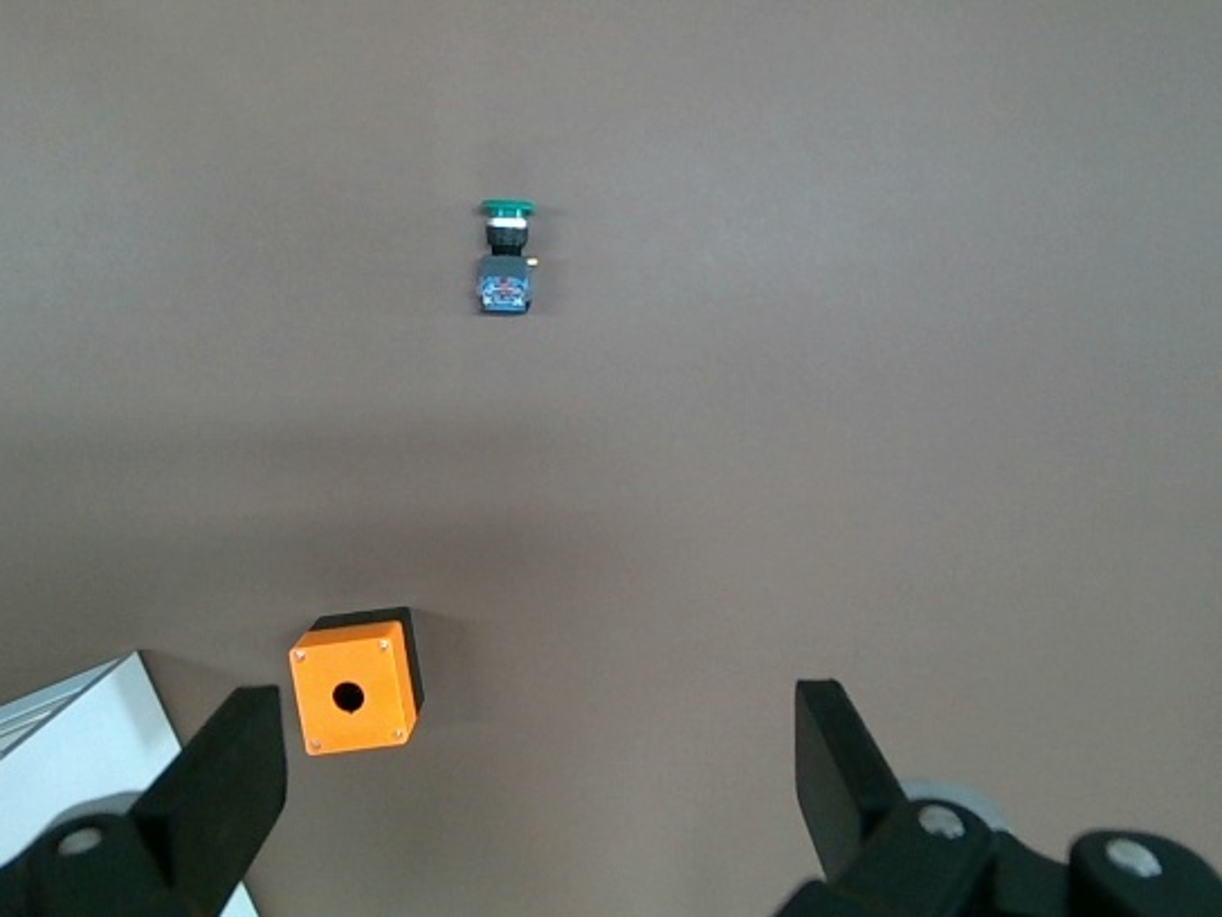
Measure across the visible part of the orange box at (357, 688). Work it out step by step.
Real span ≈ 9.5 cm
Opposite edges: (347, 613), (366, 747)
Span in pixels = √((366 - 347)² + (747 - 613)²) = 135 px
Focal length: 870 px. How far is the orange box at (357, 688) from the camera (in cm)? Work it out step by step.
Depth = focal length × real span / span in pixels = 870 × 9.5 / 135 = 61.2 cm
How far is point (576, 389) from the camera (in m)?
0.639
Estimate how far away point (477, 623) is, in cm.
65.6
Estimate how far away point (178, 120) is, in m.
0.622
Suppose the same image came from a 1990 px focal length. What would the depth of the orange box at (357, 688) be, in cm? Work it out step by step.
Depth = focal length × real span / span in pixels = 1990 × 9.5 / 135 = 140.0 cm
